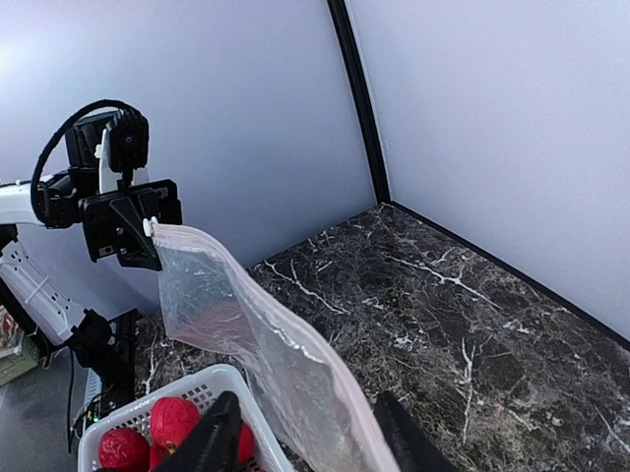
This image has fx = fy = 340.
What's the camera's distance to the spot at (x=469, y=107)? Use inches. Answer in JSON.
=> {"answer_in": 19.9}
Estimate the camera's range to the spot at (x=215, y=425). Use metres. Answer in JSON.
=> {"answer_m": 0.072}
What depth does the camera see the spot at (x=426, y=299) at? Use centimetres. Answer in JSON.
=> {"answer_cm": 54.7}
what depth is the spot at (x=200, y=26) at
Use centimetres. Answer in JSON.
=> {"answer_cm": 59.2}
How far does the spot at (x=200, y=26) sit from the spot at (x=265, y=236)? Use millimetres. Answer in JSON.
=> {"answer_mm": 520}
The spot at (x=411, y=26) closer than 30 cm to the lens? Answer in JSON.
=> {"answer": false}
